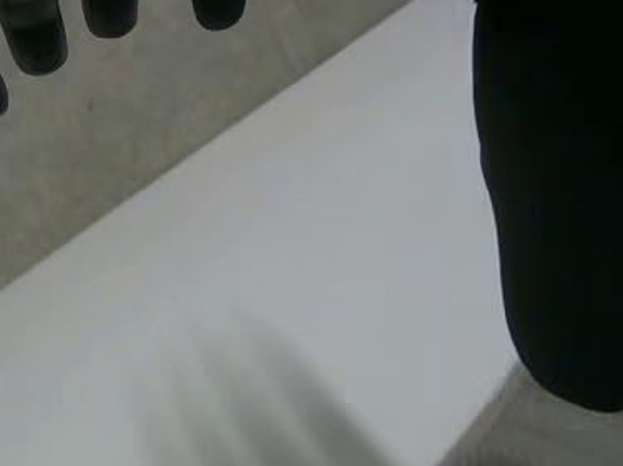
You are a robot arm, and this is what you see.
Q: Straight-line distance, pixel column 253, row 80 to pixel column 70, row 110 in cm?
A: 19.4 cm.
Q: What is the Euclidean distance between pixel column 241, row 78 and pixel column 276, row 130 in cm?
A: 8.9 cm.
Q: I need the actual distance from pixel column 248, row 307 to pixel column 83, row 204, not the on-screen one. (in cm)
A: 31.1 cm.
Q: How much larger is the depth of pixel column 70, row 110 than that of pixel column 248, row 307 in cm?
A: 19.6 cm.
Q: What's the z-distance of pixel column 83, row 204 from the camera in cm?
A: 66.5 cm.
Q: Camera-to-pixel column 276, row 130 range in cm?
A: 65.0 cm.
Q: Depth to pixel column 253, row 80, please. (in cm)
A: 70.6 cm.
